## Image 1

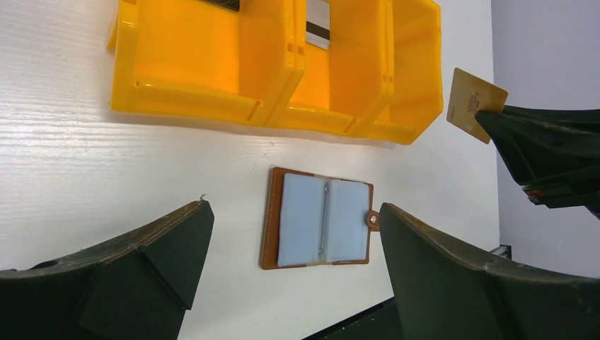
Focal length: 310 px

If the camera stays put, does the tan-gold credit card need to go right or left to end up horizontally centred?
left
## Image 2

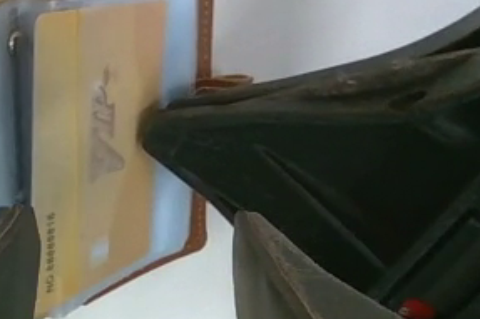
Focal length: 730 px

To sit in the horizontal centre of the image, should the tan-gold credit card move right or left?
right
